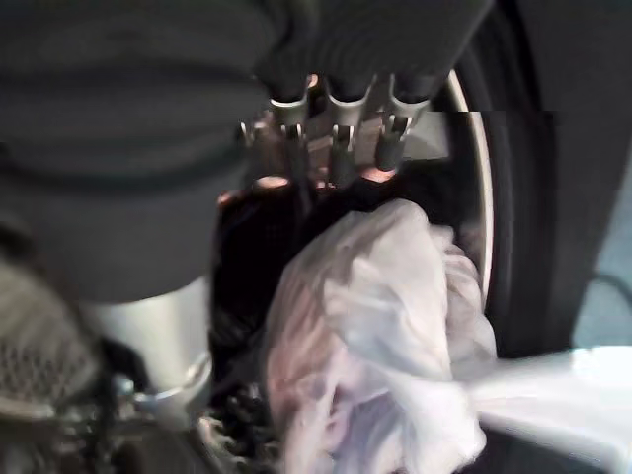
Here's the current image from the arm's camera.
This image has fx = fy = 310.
[request] Of point x=225, y=121 and point x=624, y=90, which sits deeper in the scene?
[reply] Point x=624, y=90 is deeper.
[request] quick q: point x=125, y=194 farther from cam than point x=507, y=104?
[reply] no
[request] Is the camera more than 28 cm away from point x=124, y=407?
[reply] no
[request] Where along the depth axis is point x=129, y=106, counting from the camera in centimeters?
[reply] Its depth is about 5.2 cm.
[request] Determine the distance from point x=129, y=106 to point x=624, y=90. Use centimeters.
[reply] About 22.1 cm.
[request] How far do you reckon point x=124, y=407 is from point x=125, y=194 in centimeters?
[reply] Close to 14.1 cm.
